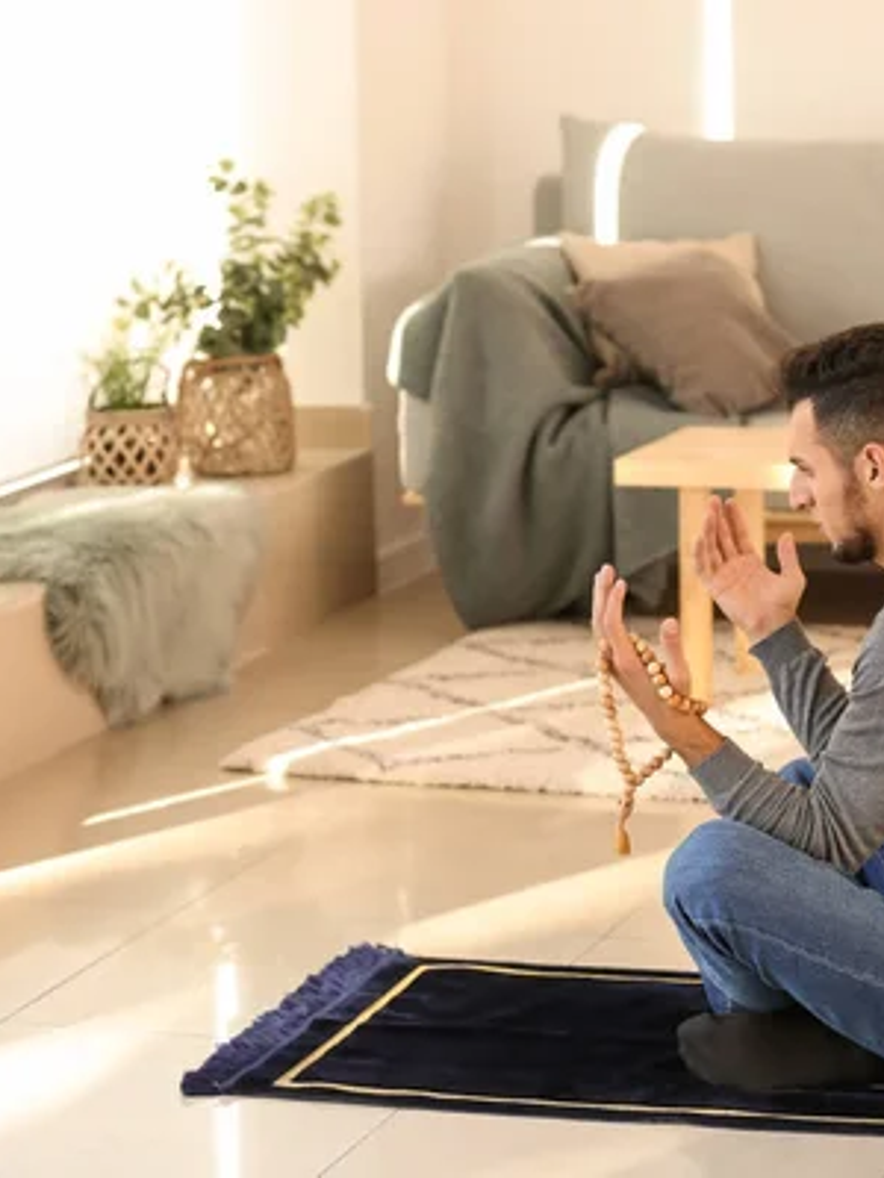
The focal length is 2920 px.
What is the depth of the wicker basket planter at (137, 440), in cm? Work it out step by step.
Edges: (81, 444), (180, 445)
Actual span ≈ 19.8 cm
Span in pixels = √((180 − 81)² + (445 − 444)²) = 99 px
Depth = focal length × actual span ÷ span in pixels = 2920 × 19.8 ÷ 99 = 584.0 cm
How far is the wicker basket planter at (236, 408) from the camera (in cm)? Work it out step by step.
Edges: (236, 356), (236, 478)
Actual span ≈ 25.5 cm
Span in pixels = 478 − 356 = 122 px
Depth = focal length × actual span ÷ span in pixels = 2920 × 25.5 ÷ 122 = 610.3 cm
